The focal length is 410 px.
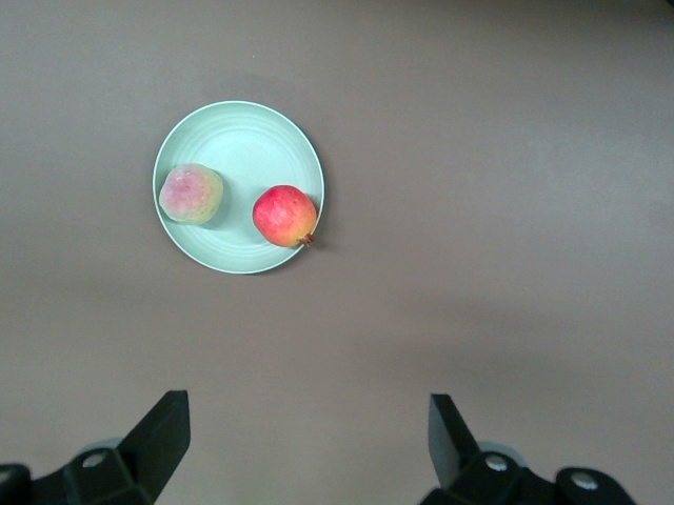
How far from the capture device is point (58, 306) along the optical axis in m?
0.590

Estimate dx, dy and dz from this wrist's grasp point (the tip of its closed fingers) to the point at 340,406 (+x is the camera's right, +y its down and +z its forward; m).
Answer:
(0.012, 0.169, 0.445)

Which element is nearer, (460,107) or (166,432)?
(166,432)

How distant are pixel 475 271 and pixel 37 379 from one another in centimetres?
66.9

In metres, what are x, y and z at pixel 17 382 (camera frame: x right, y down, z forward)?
(-0.486, 0.194, 0.609)

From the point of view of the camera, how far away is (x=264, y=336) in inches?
23.36

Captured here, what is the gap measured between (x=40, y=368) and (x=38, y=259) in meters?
0.167

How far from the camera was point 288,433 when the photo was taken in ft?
2.024

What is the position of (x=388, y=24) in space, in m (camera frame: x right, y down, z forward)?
(0.063, -0.300, 0.528)

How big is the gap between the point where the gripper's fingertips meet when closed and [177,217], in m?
0.408

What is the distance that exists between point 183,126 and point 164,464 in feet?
1.582

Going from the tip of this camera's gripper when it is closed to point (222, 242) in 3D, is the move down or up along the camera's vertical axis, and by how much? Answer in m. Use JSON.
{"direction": "up", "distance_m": 0.076}

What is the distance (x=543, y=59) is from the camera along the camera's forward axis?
533 millimetres

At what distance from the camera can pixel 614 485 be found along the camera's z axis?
0.095 meters

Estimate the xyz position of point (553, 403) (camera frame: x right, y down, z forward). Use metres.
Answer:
(0.319, 0.223, 0.603)

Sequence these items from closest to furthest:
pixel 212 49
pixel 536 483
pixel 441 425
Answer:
1. pixel 536 483
2. pixel 441 425
3. pixel 212 49

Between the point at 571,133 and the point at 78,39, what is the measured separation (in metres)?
0.670

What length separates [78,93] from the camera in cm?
54.4

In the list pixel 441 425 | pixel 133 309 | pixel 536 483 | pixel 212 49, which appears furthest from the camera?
pixel 133 309

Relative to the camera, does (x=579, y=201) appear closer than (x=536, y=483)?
No

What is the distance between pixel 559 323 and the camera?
1.923 ft

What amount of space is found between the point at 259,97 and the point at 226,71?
5.5 cm

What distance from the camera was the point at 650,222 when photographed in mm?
564

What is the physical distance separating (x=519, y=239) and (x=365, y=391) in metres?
0.312

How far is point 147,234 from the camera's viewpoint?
0.573 meters

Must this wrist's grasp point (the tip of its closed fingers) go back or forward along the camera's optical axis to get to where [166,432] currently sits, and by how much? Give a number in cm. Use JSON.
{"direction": "back", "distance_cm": 3.4}

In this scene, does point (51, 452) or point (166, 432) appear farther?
point (51, 452)
